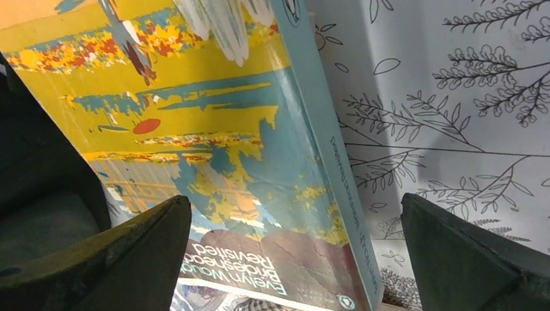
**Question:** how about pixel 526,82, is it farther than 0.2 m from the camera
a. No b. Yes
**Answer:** a.

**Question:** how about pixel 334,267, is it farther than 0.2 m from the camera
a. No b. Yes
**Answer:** a.

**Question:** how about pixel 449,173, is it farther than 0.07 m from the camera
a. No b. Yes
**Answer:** b.

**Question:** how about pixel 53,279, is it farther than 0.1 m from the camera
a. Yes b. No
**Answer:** b.

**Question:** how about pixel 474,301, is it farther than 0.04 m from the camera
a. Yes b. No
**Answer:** a.

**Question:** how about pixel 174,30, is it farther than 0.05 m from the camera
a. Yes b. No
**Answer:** a.

